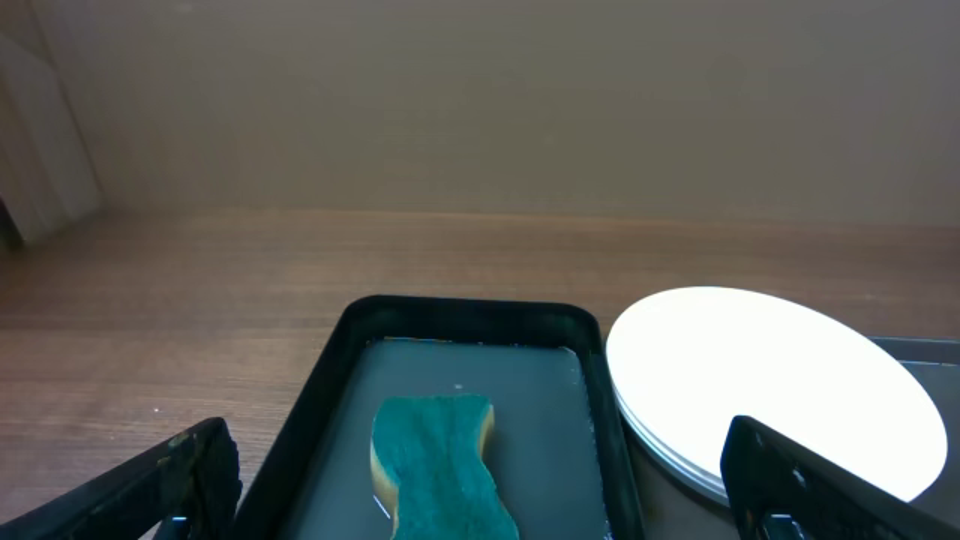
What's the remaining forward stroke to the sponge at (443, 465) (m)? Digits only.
0.111
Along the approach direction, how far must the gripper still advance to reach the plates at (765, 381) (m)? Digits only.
0.193
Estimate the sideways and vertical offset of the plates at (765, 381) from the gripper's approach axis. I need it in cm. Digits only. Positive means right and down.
[+19.5, +14.0]
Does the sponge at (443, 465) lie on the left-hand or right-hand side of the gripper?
left
